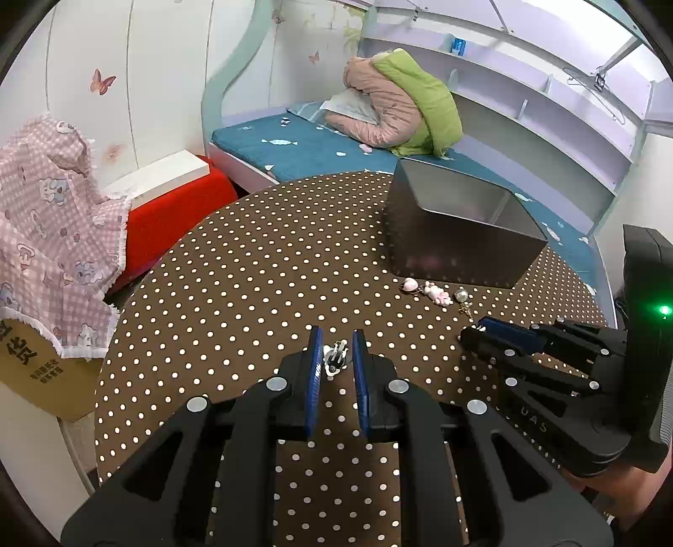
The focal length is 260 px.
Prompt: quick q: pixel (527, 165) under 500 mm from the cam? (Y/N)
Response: N.

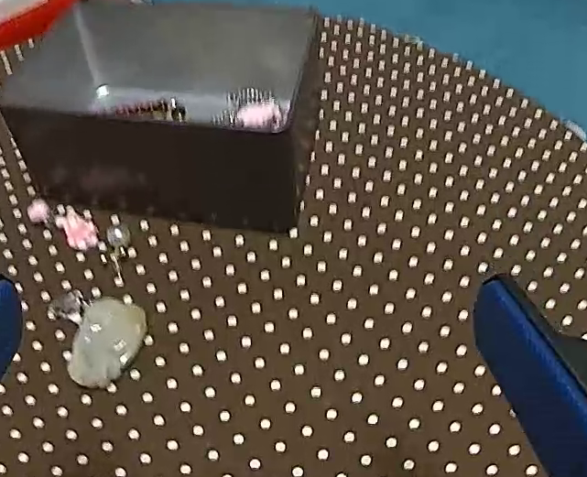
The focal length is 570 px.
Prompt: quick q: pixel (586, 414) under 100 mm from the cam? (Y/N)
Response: Y.

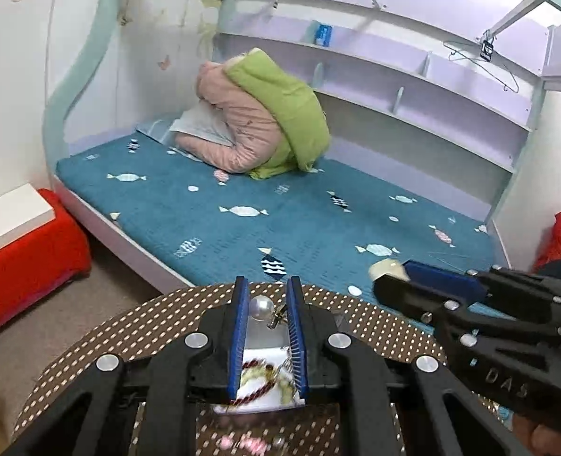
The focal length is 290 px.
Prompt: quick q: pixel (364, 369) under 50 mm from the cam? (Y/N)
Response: N.

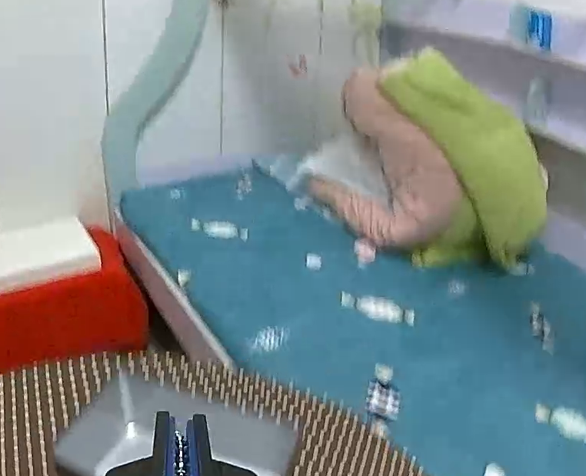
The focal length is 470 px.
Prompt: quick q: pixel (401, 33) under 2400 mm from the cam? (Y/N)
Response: Y.

